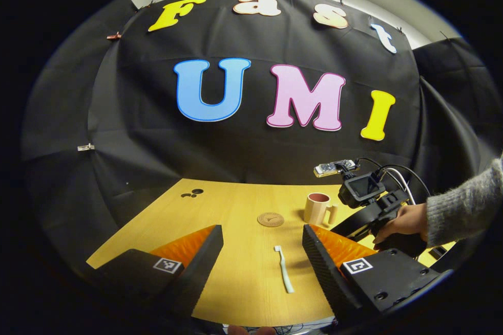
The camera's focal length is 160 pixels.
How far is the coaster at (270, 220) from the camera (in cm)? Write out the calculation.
True size ≈ 9.1 cm
Edge pixels: (256, 219), (284, 219)
Size in the image = 284 − 256 = 28 px
Distance = focal length × true size / size in the image = 160 × 9.1 / 28 = 52.0 cm
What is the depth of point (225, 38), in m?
0.525
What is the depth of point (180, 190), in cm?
64.8
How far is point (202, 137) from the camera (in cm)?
69.1
